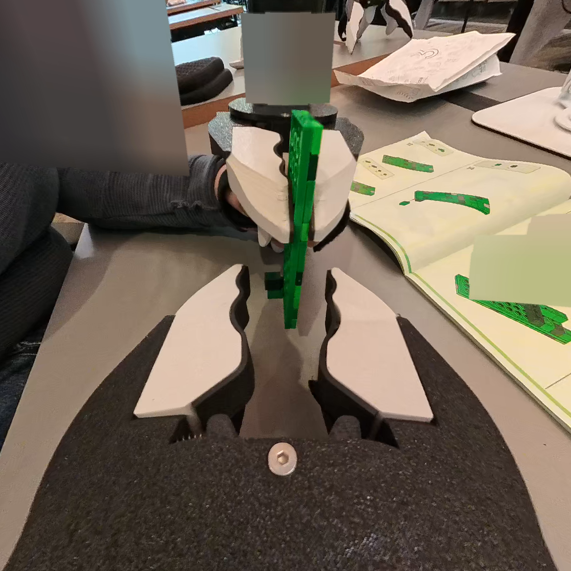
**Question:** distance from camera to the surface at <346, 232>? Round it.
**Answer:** 24 centimetres.

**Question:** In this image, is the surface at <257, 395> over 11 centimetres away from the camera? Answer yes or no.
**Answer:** Yes.

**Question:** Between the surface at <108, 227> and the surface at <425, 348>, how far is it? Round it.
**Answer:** 36 centimetres.

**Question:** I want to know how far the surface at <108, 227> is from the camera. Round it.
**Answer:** 31 centimetres.

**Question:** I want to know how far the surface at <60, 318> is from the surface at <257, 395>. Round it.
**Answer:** 20 centimetres.

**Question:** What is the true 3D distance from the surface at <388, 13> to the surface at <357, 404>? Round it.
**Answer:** 82 centimetres.

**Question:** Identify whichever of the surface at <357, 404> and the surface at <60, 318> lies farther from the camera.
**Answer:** The surface at <60, 318>.

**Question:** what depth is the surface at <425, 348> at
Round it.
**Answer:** 8 centimetres.

